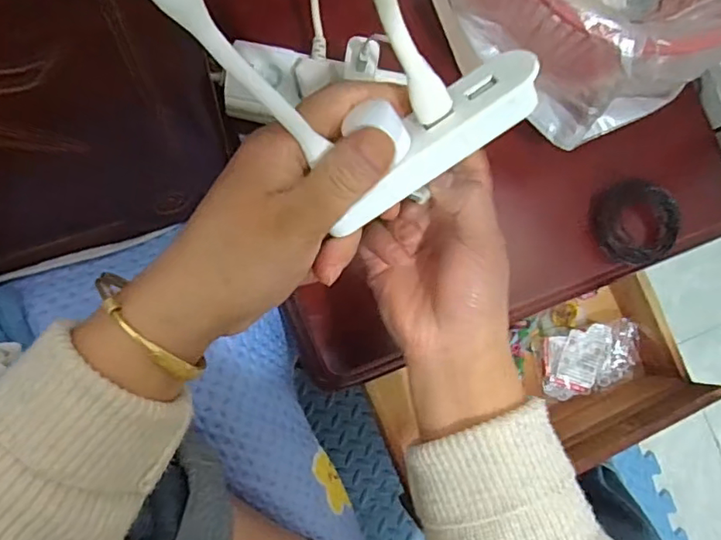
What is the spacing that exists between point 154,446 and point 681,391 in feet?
2.025

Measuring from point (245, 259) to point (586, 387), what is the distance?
1.926 ft

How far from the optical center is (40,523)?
0.731 ft

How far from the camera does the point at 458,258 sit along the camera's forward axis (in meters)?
0.286

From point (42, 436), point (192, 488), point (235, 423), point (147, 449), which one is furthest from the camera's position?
point (235, 423)

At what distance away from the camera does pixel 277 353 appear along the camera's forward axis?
1.637 feet

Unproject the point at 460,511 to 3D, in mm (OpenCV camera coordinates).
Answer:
(51, 124, 286)

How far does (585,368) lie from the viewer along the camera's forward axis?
27.09 inches

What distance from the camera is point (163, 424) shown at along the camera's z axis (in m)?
0.246

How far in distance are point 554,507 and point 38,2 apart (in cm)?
34.6

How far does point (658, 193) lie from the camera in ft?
1.657

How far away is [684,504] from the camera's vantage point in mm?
998

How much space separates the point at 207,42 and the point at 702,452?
1.144 m

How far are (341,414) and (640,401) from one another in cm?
43.0

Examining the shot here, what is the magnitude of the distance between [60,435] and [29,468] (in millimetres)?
18

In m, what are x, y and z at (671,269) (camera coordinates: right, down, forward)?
(0.619, 0.000, 1.130)

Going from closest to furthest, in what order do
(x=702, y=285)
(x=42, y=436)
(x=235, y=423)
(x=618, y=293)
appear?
(x=42, y=436) < (x=235, y=423) < (x=618, y=293) < (x=702, y=285)

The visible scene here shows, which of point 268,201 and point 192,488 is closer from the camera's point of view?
point 268,201

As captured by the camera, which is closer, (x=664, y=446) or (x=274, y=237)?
(x=274, y=237)

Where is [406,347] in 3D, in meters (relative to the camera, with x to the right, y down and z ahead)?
(0.025, 0.042, 0.305)

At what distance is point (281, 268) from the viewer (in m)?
0.225

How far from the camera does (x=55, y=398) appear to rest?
215mm
